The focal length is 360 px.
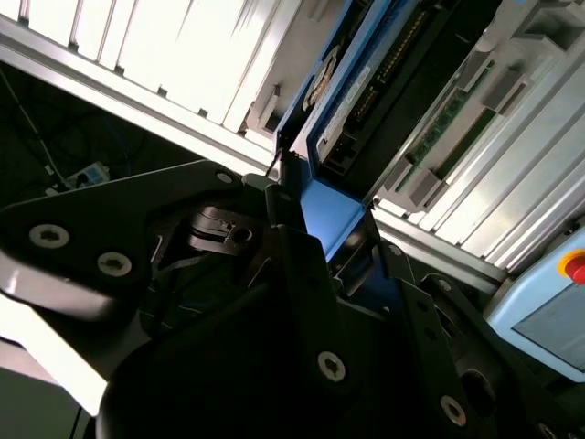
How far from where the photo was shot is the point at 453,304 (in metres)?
0.112

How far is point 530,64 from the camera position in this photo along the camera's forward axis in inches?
12.25

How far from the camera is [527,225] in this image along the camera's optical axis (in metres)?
0.408

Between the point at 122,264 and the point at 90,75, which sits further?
the point at 90,75

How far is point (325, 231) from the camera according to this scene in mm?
127

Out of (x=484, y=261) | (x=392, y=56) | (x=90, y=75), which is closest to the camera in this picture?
(x=392, y=56)

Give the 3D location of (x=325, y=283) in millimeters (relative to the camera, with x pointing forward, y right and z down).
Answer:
(84, 8, 15)

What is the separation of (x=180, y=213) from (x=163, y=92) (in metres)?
0.276

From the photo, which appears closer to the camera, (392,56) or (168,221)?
(168,221)

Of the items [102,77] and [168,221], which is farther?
[102,77]

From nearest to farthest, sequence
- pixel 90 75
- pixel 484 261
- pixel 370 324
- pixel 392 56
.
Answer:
pixel 370 324
pixel 392 56
pixel 90 75
pixel 484 261

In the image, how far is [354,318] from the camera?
88 millimetres

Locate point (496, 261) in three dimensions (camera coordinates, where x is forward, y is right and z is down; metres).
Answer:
(0.434, 0.249, 0.052)

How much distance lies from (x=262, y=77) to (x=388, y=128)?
0.232 metres

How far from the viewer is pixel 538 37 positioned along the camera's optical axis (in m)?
0.277

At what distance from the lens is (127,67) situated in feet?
1.029

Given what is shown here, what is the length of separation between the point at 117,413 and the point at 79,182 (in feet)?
4.468

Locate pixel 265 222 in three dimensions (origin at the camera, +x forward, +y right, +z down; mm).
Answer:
(108, -8, 1)

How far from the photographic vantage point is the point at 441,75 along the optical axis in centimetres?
11.1

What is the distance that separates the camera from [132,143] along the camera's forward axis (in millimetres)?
1171

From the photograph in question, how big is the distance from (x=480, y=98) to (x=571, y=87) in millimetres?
91

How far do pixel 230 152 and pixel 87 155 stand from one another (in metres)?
1.035

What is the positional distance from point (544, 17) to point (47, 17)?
40.1 centimetres
